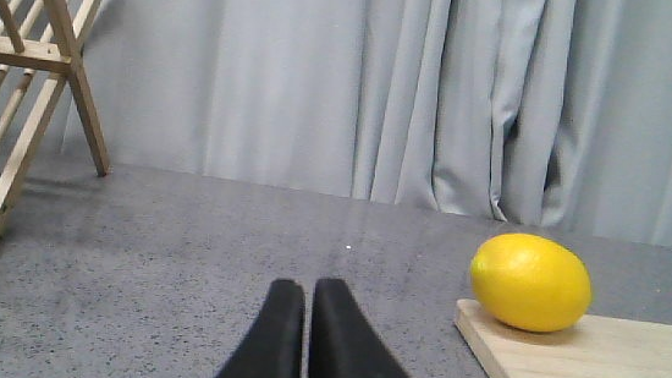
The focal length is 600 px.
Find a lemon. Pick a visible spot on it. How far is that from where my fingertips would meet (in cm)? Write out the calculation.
Where the fingertips would meet: at (307, 321), depth ≈ 11.6 cm
Lemon: at (530, 281), depth ≈ 39.1 cm
Forward = object depth - fingertip depth = 39.1 - 11.6 = 27.5 cm
Right of the fingertips ≈ 14.3 cm
Down from the fingertips ≈ 5.2 cm
Distance = sqrt(forward^2 + right^2 + down^2) = sqrt(27.5^2 + 14.3^2 + 5.2^2) = 31.4 cm
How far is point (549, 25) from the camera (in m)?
0.74
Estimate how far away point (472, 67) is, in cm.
74.5
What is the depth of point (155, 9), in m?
0.74
